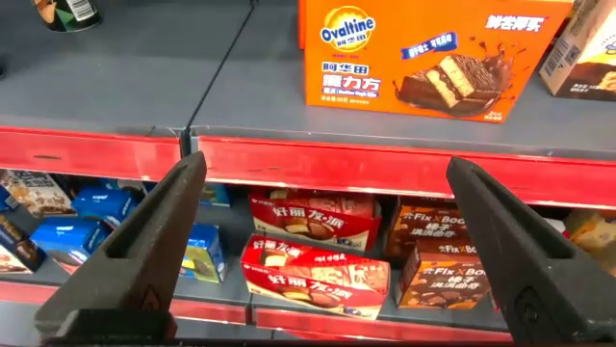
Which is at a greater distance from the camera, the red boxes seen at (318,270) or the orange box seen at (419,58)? red boxes
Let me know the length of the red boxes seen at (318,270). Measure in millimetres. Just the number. 227
